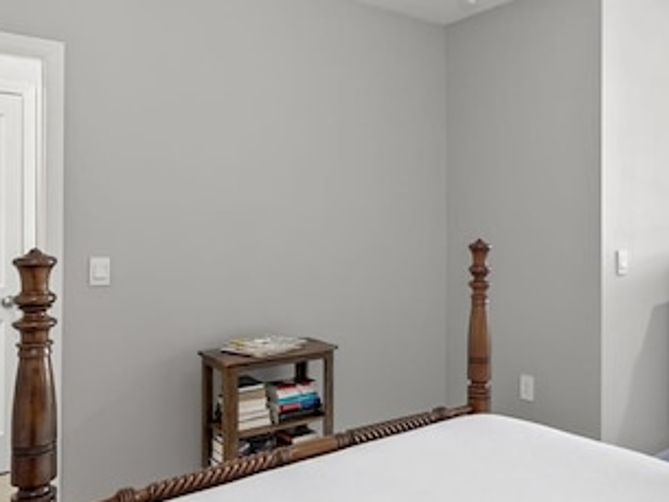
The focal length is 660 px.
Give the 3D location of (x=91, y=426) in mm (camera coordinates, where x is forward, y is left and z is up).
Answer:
(2930, 994, -731)

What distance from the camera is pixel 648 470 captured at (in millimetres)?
1604

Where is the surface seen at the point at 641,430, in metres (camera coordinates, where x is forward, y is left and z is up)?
(3.21, -1.59, -0.93)

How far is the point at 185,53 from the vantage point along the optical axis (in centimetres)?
310

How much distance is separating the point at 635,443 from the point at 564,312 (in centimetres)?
76

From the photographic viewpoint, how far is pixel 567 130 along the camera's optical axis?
318 centimetres

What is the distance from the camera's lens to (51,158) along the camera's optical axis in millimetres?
2797

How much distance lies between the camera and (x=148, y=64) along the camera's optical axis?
301cm

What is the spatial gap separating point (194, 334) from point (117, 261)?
0.48 m

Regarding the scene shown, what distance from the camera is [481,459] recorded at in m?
1.74

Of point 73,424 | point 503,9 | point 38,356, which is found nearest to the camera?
point 38,356

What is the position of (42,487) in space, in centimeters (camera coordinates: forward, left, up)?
(151, 61, -50)

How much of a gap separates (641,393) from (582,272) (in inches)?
28.8

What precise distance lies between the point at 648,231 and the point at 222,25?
2356 mm

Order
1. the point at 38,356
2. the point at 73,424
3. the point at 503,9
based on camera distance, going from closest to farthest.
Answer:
the point at 38,356
the point at 73,424
the point at 503,9

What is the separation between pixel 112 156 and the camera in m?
2.94

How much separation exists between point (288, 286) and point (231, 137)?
791 mm

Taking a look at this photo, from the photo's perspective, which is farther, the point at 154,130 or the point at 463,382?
the point at 463,382

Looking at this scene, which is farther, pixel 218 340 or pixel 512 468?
pixel 218 340

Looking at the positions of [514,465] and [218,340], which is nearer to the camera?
[514,465]

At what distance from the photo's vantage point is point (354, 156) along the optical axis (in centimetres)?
360

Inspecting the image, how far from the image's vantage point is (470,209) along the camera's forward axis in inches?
148

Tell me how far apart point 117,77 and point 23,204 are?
4.34 feet
